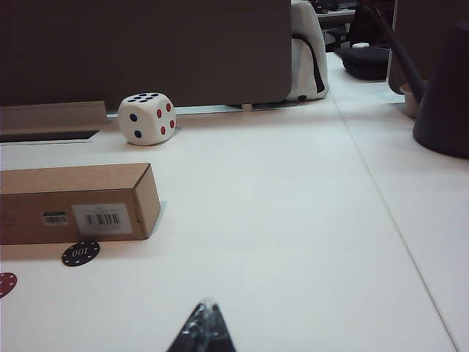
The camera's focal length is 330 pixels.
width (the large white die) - 0.105 m
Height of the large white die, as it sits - 0.081 m
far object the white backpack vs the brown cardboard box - The white backpack
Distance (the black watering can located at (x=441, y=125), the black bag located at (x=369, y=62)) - 0.485 m
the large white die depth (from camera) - 0.603 m
